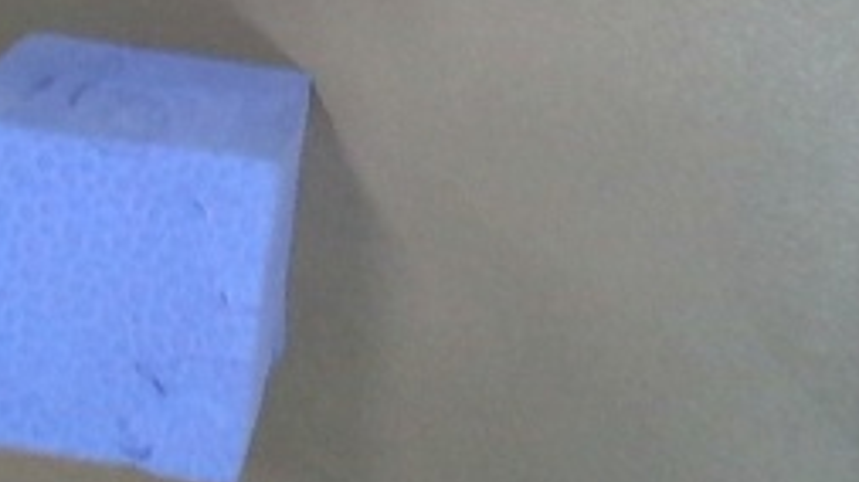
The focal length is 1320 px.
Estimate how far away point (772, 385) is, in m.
0.277
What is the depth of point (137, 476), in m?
0.298
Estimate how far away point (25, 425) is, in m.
0.227
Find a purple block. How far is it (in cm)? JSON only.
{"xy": [103, 300], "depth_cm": 21.9}
